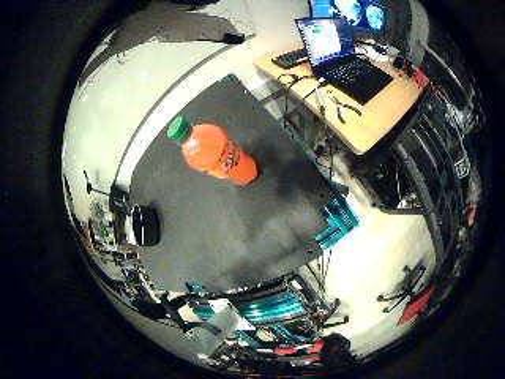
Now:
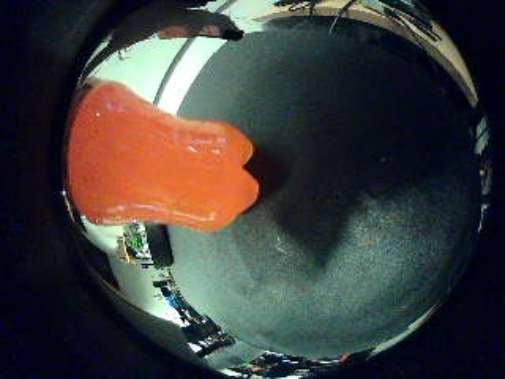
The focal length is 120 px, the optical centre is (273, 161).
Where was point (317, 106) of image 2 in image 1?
[271, 157]
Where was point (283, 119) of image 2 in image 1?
[261, 158]
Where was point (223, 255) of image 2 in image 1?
[234, 202]
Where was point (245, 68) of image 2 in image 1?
[248, 128]
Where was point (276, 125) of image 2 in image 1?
[259, 159]
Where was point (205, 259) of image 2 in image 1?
[219, 210]
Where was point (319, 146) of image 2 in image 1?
[269, 166]
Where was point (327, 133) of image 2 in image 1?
[271, 164]
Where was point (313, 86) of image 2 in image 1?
[271, 150]
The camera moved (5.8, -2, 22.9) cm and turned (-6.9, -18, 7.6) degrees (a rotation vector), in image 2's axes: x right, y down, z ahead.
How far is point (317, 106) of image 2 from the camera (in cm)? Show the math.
In image 1: (271, 157)
Lens distortion: too large to triangulate
Estimated depth ≈ 6.9 cm
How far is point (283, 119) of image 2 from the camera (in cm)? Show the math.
In image 1: (261, 158)
Lens distortion: small
Corrected for the turn = (261, 158) rotated by (6.9, 18, -7.6) degrees = (298, 142)
Disparity in y = 142 − 119 = 23 px
Pixels from centre = 142 − 161 = -19 px
Depth = (focal length × move down − pixels from centre × move ahead) / disparity = (120 × (-2) − (-19) × 22.9) / 23 = (-240 − (-435.1)) / 23 = 195.1 / 23 = 8.5 cm
